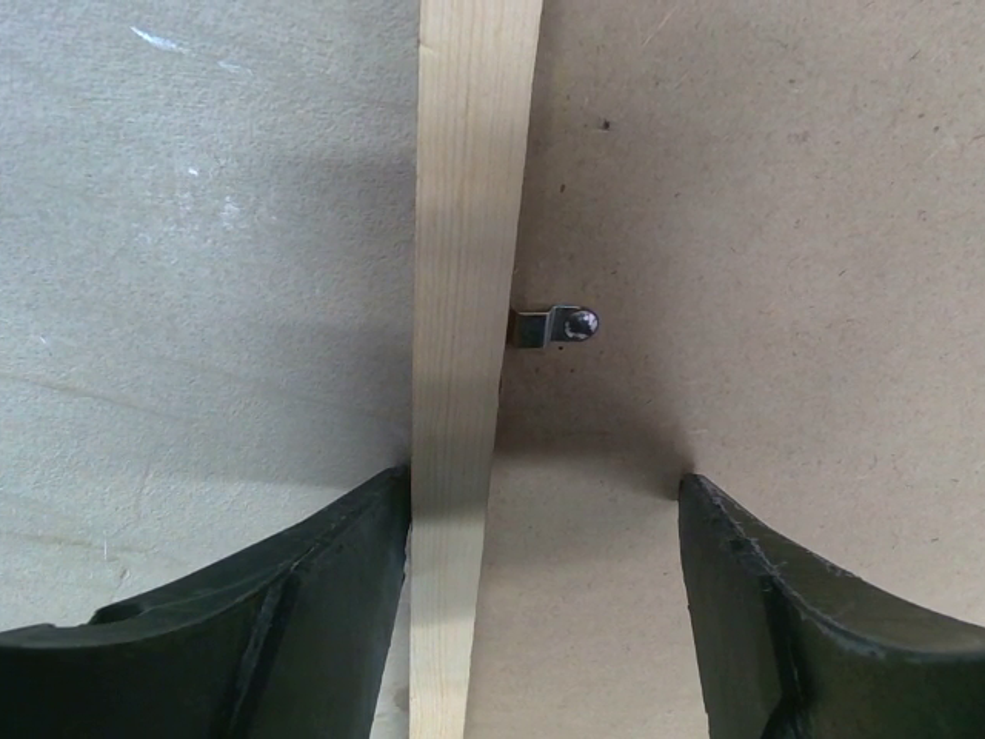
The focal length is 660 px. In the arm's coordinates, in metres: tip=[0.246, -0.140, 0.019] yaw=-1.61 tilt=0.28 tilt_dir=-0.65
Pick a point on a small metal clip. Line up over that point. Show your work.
Small metal clip: pixel (564, 324)
Where the gripper would land: (542, 466)
Gap right in the picture ~ 0.004 m
Gap up in the picture ~ 0.039 m
Picture right, in the arm's axes = (cos(yaw), sin(yaw)) = (cos(-1.61), sin(-1.61)) = (-0.039, -0.999)
Picture up, in the arm's axes = (-sin(yaw), cos(yaw)) = (0.999, -0.039)
Move = gap right * picture right + gap up * picture up = 0.004 * (-0.039, -0.999) + 0.039 * (0.999, -0.039) = (0.039, -0.006) m
Target = tip + move = (0.246, -0.140) + (0.039, -0.006) = (0.285, -0.146) m
Length of the move = sqrt(0.039**2 + (-0.006)**2) = 0.039 m
Lined up already (within 0.02 m)? 0.039 >= 0.02, so no
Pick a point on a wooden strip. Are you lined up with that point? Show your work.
Wooden strip: pixel (477, 31)
Where the gripper would land: (542, 466)
Gap right in the picture ~ -0.008 m
Gap up in the picture ~ 0.092 m
Picture right, in the arm's axes = (cos(yaw), sin(yaw)) = (cos(-1.61), sin(-1.61)) = (-0.039, -0.999)
Picture up, in the arm's axes = (-sin(yaw), cos(yaw)) = (0.999, -0.039)
Move = gap right * picture right + gap up * picture up = -0.008 * (-0.039, -0.999) + 0.092 * (0.999, -0.039) = (0.092, 0.004) m
Target = tip + move = (0.246, -0.140) + (0.092, 0.004) = (0.338, -0.136) m
Length of the move = sqrt(0.092**2 + 0.004**2) = 0.092 m
Lined up (within 0.02 m)? 0.092 >= 0.02, so no
